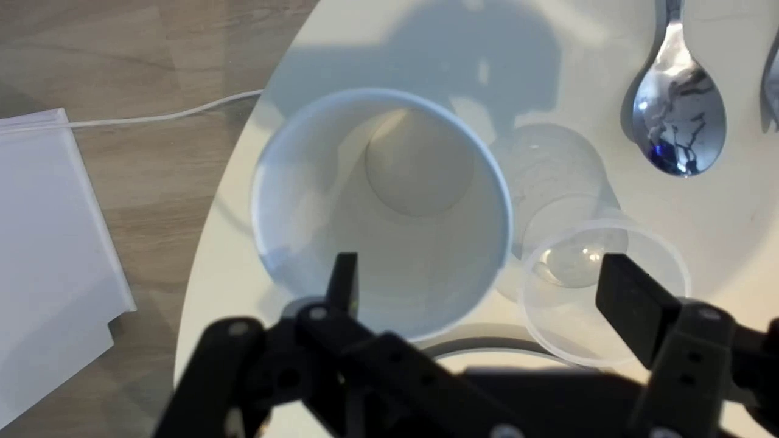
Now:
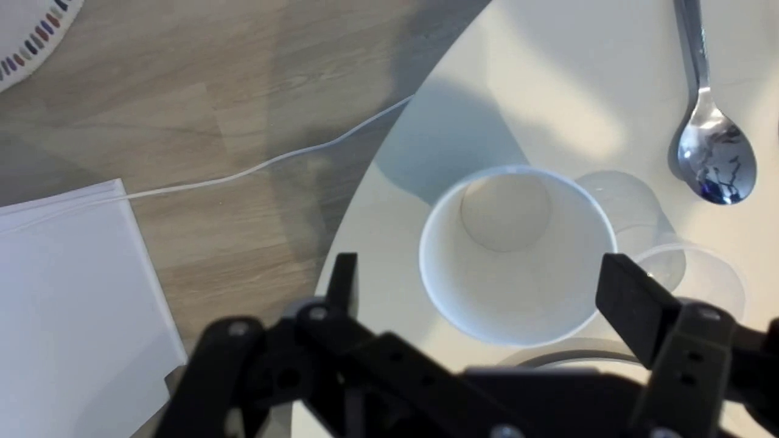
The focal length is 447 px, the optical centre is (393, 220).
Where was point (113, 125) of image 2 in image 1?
[55, 46]
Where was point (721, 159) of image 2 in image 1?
[682, 116]
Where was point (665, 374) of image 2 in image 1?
on the gripper
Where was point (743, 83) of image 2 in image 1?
[724, 19]
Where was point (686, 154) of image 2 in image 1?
[642, 107]
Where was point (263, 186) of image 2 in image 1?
[218, 129]
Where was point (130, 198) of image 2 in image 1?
[73, 127]
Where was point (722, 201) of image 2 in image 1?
[676, 169]
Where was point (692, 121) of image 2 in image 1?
[656, 66]
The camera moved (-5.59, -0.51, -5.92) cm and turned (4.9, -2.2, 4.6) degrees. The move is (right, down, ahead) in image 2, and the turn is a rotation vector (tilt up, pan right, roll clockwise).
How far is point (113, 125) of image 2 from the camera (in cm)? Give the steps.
Match in image 1: (55, 46)
Lens distortion: small
Corrected for the turn = (55, 46) rotated by (-4.9, 2.2, -4.6) degrees = (79, 118)
Parallax in x = 79 − 113 = -34 px
Pixels from centre = 79 − 393 = -314 px
Depth = (focal length × move right − pixels from centre × move ahead) ÷ parallax = (447 × (-5.59) − (-314) × (-5.92)) ÷ (-34) = (-2498.73 − 1858.88) ÷ (-34) = -4357.61 ÷ (-34) = 128.2 cm
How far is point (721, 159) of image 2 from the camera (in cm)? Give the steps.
Match in image 1: (682, 116)
Lens distortion: small
Corrected for the turn = (682, 116) rotated by (-4.9, 2.2, -4.6) degrees = (693, 130)
Parallax in y = 130 − 159 = -29 px
Pixels from centre = 130 − 220 = -90 px
Depth = (focal length × move down − pixels from centre × move ahead) ÷ parallax = (447 × (-0.51) − (-90) × (-5.92)) ÷ (-29) = (-227.97 − 532.8) ÷ (-29) = -760.77 ÷ (-29) = 26.2 cm
